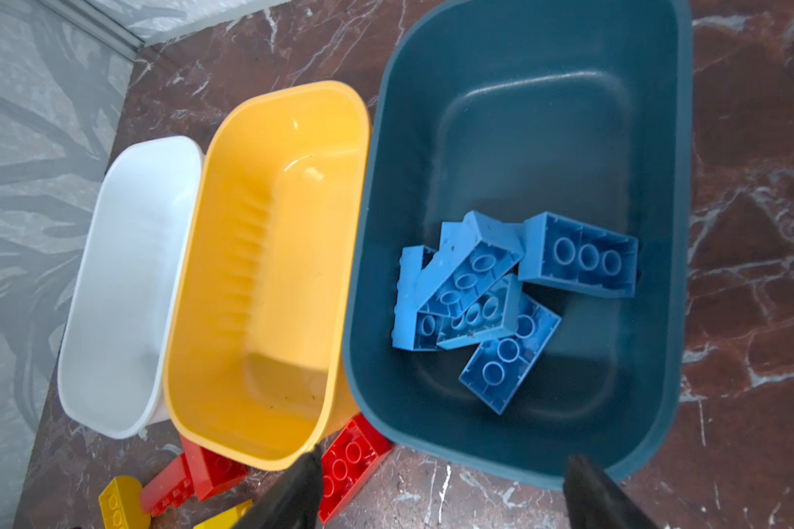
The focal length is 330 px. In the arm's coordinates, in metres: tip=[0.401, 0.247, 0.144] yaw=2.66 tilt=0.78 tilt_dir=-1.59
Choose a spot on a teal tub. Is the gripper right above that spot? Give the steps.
Teal tub: at (539, 63)
Where the gripper would land: (515, 407)
Offset right in the picture: about 0.032 m
Offset up in the picture: about 0.213 m
Picture right, in the arm's axes = (cos(yaw), sin(yaw)) = (cos(2.66), sin(2.66)) = (-0.886, 0.463)
Picture up, in the arm's axes = (-sin(yaw), cos(yaw)) = (-0.463, -0.886)
Move = offset right * picture right + offset up * picture up = 0.032 * (-0.886, 0.463) + 0.213 * (-0.463, -0.886) = (-0.127, -0.174) m
New position = tip + move = (0.401, 0.247) + (-0.127, -0.174) = (0.274, 0.073) m
Distance to move = sqrt((-0.127)^2 + (-0.174)^2) = 0.215 m
Lined up (within 0.02 m)? 0.215 >= 0.02, so no
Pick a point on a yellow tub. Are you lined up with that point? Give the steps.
Yellow tub: at (287, 138)
Where the gripper would land: (515, 407)
Offset right in the picture: about -0.182 m
Offset up in the picture: about 0.207 m
Picture right, in the arm's axes = (cos(yaw), sin(yaw)) = (cos(2.66), sin(2.66)) = (-0.886, 0.463)
Picture up, in the arm's axes = (-sin(yaw), cos(yaw)) = (-0.463, -0.886)
Move = offset right * picture right + offset up * picture up = -0.182 * (-0.886, 0.463) + 0.207 * (-0.463, -0.886) = (0.065, -0.268) m
New position = tip + move = (0.401, 0.247) + (0.065, -0.268) = (0.466, -0.021) m
Distance to move = sqrt(0.065^2 + (-0.268)^2) = 0.276 m
Lined up (within 0.02 m)? 0.276 >= 0.02, so no
